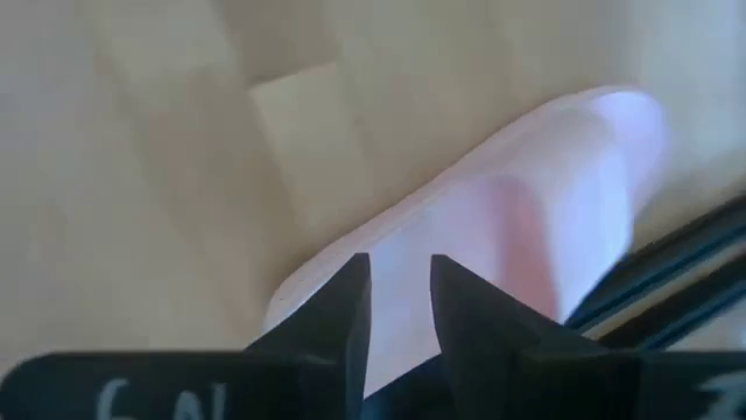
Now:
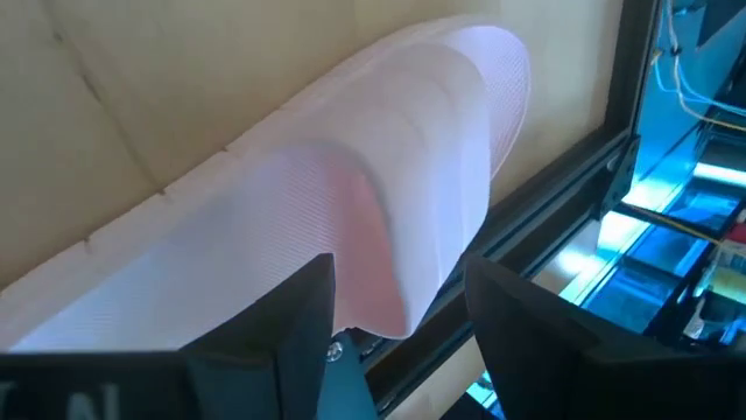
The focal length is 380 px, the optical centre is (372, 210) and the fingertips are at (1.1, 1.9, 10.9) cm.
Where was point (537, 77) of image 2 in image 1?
[681, 135]
